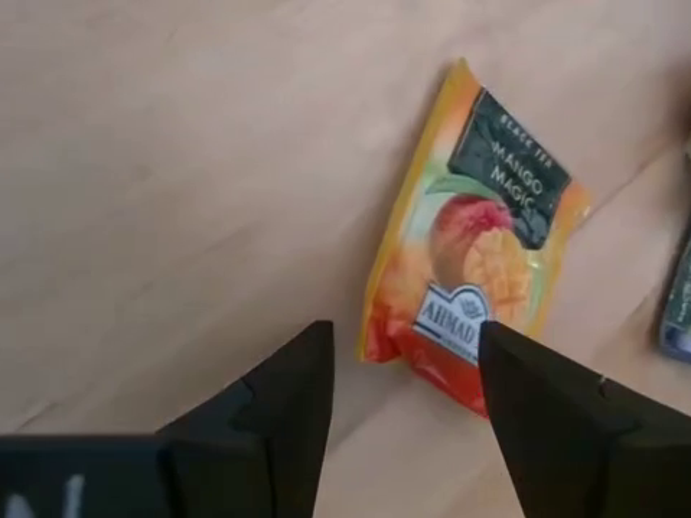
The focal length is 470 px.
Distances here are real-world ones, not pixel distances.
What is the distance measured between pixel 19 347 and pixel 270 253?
0.047 meters

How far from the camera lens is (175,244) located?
0.295ft

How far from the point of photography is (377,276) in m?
0.102

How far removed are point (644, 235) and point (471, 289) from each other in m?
0.089

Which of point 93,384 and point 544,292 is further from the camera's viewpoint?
point 544,292

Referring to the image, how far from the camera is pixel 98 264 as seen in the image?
0.085 meters

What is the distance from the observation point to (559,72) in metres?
0.128

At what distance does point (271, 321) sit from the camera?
0.334 ft

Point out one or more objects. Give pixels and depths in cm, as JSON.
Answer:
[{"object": "orange mango tea sachet", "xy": [471, 260], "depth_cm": 11.6}]

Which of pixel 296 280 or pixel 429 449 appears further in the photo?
pixel 429 449

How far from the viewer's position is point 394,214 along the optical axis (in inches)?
4.14

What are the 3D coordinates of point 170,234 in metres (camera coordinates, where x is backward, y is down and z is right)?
(-0.089, -0.005, -0.033)

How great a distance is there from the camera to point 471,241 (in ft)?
0.381

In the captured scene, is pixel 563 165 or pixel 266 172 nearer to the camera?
pixel 266 172

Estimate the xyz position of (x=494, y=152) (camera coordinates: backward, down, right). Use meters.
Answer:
(-0.119, -0.027, 0.038)

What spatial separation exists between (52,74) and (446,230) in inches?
3.25

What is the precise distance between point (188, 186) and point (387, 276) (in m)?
0.045

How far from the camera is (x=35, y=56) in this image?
0.247ft
